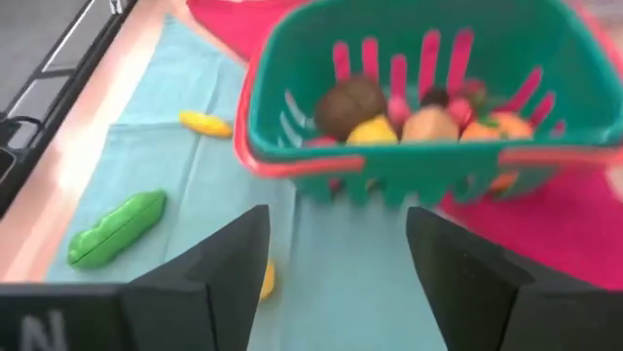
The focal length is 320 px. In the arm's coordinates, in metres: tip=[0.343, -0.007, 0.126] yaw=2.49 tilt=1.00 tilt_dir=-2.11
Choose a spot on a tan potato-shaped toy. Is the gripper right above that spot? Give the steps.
Tan potato-shaped toy: at (431, 126)
Where the gripper would land: (361, 315)
Error right in the picture: about 0.067 m
Error up in the picture: about 0.123 m
Picture right, in the arm's axes = (cos(yaw), sin(yaw)) = (cos(2.49), sin(2.49)) = (-0.795, 0.606)
Picture up, in the arm's axes = (-sin(yaw), cos(yaw)) = (-0.606, -0.795)
Move = error right * picture right + error up * picture up = 0.067 * (-0.795, 0.606) + 0.123 * (-0.606, -0.795) = (-0.128, -0.057) m
New position = tip + move = (0.343, -0.007) + (-0.128, -0.057) = (0.215, -0.064) m
Length of the move = sqrt((-0.128)^2 + (-0.057)^2) = 0.140 m
Lined up (within 0.02 m)? 0.140 >= 0.02, so no
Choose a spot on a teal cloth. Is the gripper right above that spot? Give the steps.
Teal cloth: at (347, 303)
Where the gripper would land: (361, 315)
Error right in the picture: about -0.008 m
Error up in the picture: about 0.008 m
Picture right, in the arm's axes = (cos(yaw), sin(yaw)) = (cos(2.49), sin(2.49)) = (-0.795, 0.606)
Picture up, in the arm's axes = (-sin(yaw), cos(yaw)) = (-0.606, -0.795)
Move = error right * picture right + error up * picture up = -0.008 * (-0.795, 0.606) + 0.008 * (-0.606, -0.795) = (0.002, -0.011) m
New position = tip + move = (0.343, -0.007) + (0.002, -0.011) = (0.345, -0.018) m
Length of the move = sqrt(0.002^2 + (-0.011)^2) = 0.011 m
Lined up (within 0.02 m)? 0.011 < 0.02, so yes
